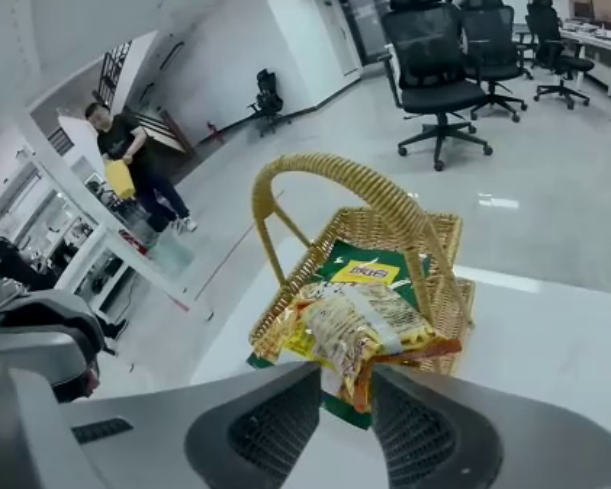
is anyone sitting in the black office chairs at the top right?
No, those chairs are empty.
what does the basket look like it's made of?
It looks like woven wicker or a similar straw-like material.
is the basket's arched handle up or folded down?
The handle is standing up over the basket.
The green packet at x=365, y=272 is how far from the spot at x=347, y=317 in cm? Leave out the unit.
9.1
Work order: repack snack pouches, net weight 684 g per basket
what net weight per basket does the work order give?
It gives 684 g per basket.
